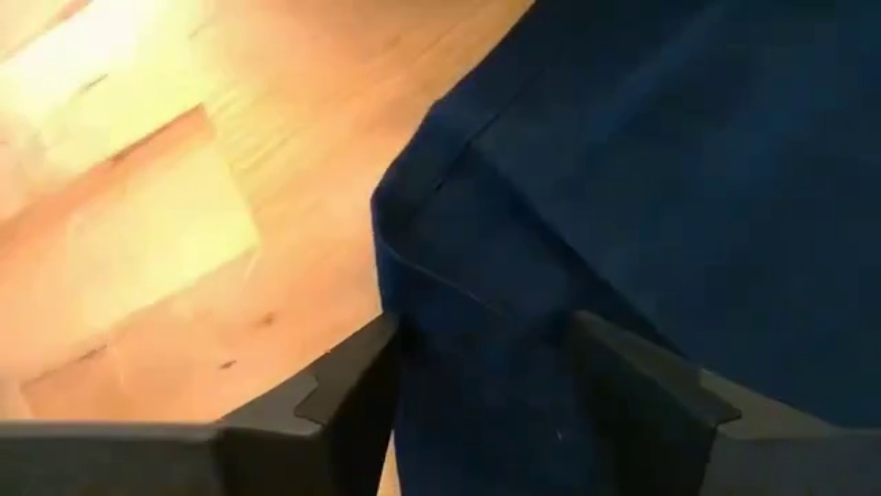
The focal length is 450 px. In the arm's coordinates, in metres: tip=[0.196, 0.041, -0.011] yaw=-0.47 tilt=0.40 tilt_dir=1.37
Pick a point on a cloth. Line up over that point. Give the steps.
Cloth: pixel (604, 207)
Where the gripper would land: (484, 330)
Error right in the image ≈ 0.029 m
Error up in the image ≈ 0.029 m
Image right, in the arm's axes = (cos(yaw), sin(yaw)) = (cos(-0.47), sin(-0.47)) = (0.892, -0.453)
Image up, in the arm's axes = (-sin(yaw), cos(yaw)) = (0.453, 0.892)
Move = error right × image right + error up × image up = 0.029 × (0.892, -0.453) + 0.029 × (0.453, 0.892) = (0.039, 0.013) m
Target = tip + move = (0.196, 0.041) + (0.039, 0.013) = (0.235, 0.054) m
Length of the move = √(0.039² + 0.013²) = 0.041 m
Already lined up (within 0.02 m)? 0.041 ≥ 0.02, so no
